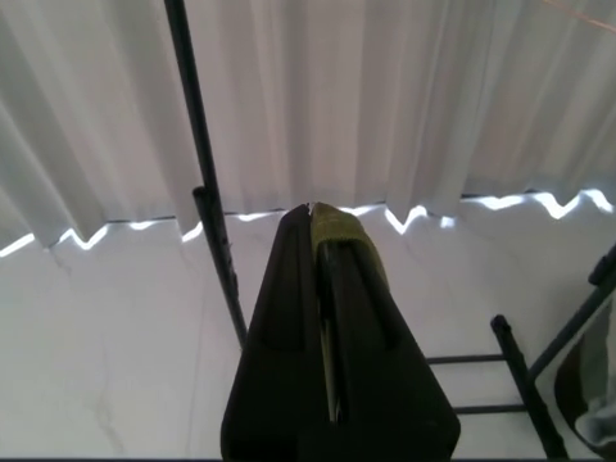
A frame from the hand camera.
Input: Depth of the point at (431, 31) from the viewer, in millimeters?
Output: 1118
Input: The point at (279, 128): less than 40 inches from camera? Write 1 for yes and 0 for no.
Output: 0
